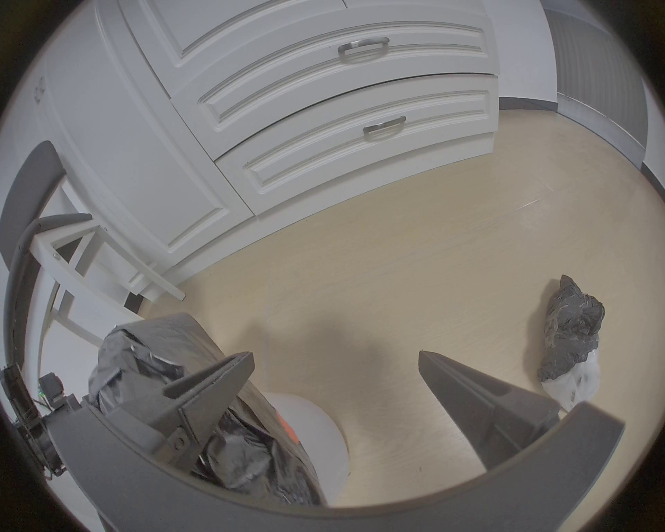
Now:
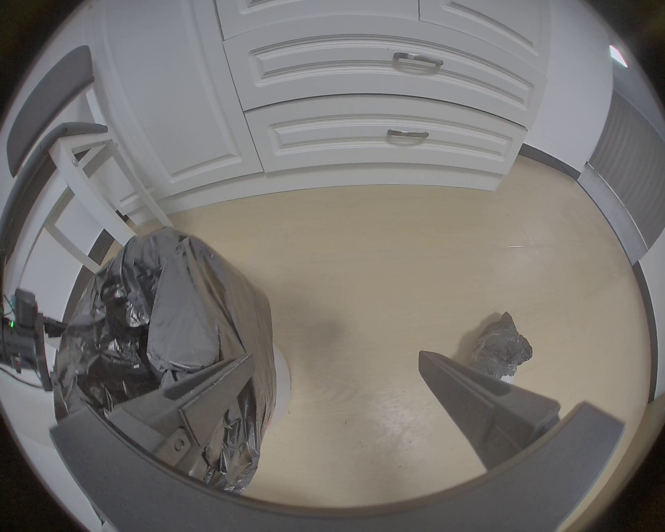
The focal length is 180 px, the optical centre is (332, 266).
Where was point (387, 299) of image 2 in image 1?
[429, 310]
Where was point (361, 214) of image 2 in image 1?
[367, 225]
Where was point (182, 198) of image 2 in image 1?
[185, 265]
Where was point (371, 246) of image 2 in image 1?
[390, 256]
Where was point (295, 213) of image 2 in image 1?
[299, 247]
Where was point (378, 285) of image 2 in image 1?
[414, 297]
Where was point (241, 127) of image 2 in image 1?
[217, 177]
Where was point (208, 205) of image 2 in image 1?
[213, 265]
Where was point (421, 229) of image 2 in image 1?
[438, 218]
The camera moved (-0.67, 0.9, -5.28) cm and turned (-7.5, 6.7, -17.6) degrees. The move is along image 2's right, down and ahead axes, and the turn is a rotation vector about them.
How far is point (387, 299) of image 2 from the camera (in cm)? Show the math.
Match in image 1: (429, 310)
Lens distortion: too large to triangulate
Estimated depth ≈ 32.9 cm
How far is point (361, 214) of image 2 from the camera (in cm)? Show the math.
Match in image 1: (367, 225)
Lens distortion: small
Without the rotation = (367, 225) rotated by (7.5, -6.7, 17.6) degrees = (361, 210)
Parallax in y = 210 − 214 = -4 px, too small to triangulate
Estimated depth ≈ 45.8 cm
